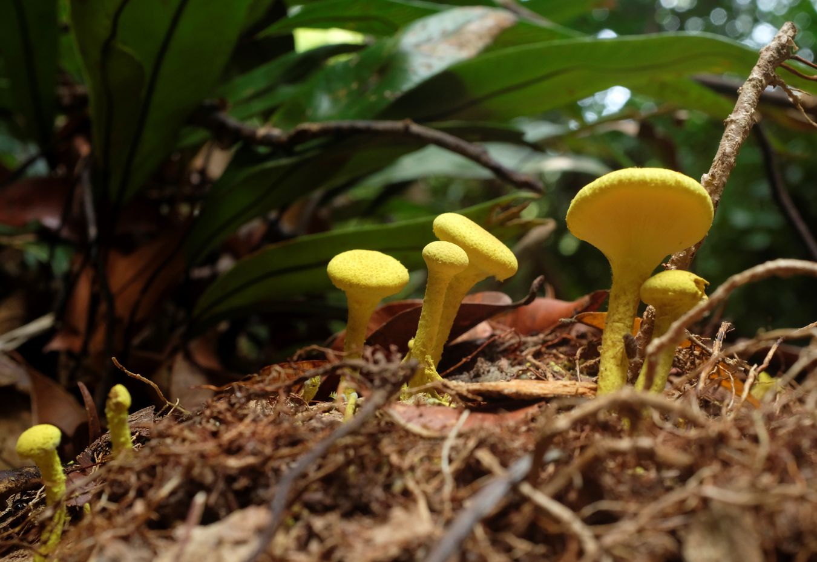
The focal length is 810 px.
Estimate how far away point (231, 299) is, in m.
0.306
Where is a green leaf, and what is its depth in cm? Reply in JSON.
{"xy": [314, 258], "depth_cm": 28.6}
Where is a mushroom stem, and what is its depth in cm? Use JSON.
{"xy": [434, 303], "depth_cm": 18.6}
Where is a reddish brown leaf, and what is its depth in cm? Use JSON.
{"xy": [461, 324], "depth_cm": 22.7}
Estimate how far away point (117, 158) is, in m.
0.311
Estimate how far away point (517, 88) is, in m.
0.307
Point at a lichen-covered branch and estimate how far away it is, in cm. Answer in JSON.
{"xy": [740, 124], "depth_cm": 18.7}
